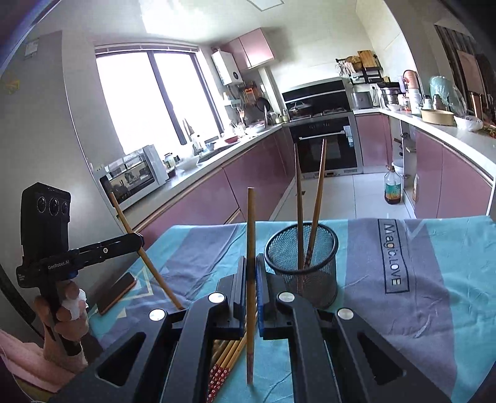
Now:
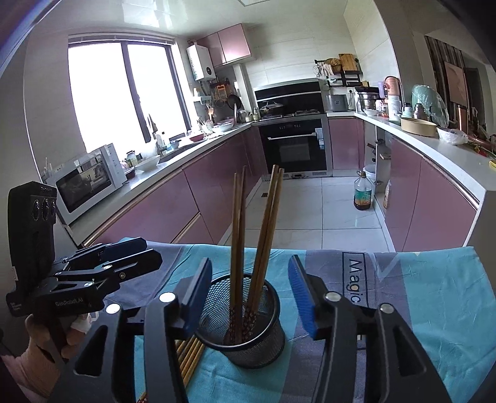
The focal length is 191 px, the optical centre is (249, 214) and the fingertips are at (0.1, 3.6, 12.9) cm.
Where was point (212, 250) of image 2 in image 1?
[266, 225]
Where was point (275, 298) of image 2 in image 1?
[334, 236]
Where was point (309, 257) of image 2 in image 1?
[351, 224]
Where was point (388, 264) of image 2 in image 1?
[416, 227]
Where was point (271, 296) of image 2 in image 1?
[330, 236]
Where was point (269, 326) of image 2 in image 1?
[329, 255]
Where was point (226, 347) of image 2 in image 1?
[295, 271]
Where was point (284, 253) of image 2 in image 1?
[330, 222]
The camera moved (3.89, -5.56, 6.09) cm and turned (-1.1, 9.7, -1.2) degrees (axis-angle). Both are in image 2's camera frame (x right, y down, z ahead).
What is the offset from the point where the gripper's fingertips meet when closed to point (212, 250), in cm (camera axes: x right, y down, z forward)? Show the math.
In image 1: (266, 225)
Lens distortion: small
Corrected for the turn = (266, 225) rotated by (1.1, -9.7, 1.2) degrees = (233, 221)
Parallax in y = 221 - 250 = -29 px
Pixels from centre = 221 - 214 = 7 px
Depth = (focal length * move down - pixels from centre * move ahead) / parallax = (191 * (-5.56) - 7 * 6.09) / (-29) = (-1061.96 - 42.63) / (-29) = -1104.59 / (-29) = 38.1 cm
Right of the camera: about -7.4 cm
Down from the camera: about 7.3 cm
Offset = (right, down, depth) - fingertips = (-7.4, 7.3, 38.1) - (0.1, 3.6, 12.9) = (-7.5, 3.7, 25.2) cm
Would the fingertips close on that exact spot? no
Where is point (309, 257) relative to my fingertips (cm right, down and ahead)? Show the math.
In image 1: (351, 224)
Lens distortion: significant, but it mostly cancels in the depth
Corrected for the turn = (351, 224) rotated by (1.1, -9.7, 1.2) degrees = (312, 221)
Parallax in y = 221 - 257 = -36 px
Pixels from centre = 221 - 214 = 7 px
Depth = (focal length * move down - pixels from centre * move ahead) / parallax = (191 * (-5.56) - 7 * 6.09) / (-36) = (-1061.96 - 42.63) / (-36) = -1104.59 / (-36) = 30.7 cm
Right of the camera: about 10.3 cm
Down from the camera: about 7.3 cm
Offset = (right, down, depth) - fingertips = (10.3, 7.3, 30.7) - (0.1, 3.6, 12.9) = (10.2, 3.7, 17.8) cm
Would the fingertips close on that exact spot? no
